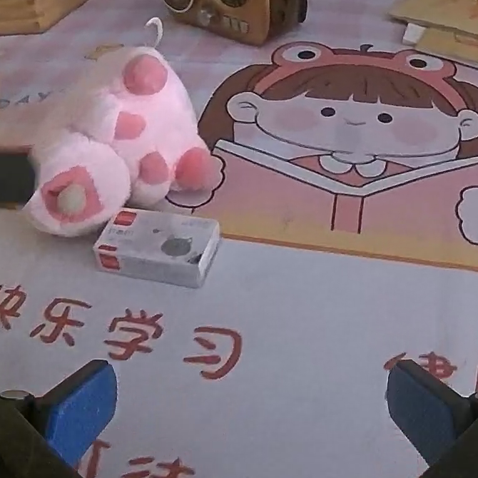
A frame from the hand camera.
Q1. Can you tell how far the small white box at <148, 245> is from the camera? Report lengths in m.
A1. It's roughly 0.239 metres from the lens.

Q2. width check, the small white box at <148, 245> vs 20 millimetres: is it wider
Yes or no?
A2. yes

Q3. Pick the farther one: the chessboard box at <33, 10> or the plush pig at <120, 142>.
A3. The chessboard box is more distant.

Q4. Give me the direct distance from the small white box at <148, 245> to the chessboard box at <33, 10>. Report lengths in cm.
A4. They're about 34.6 centimetres apart.

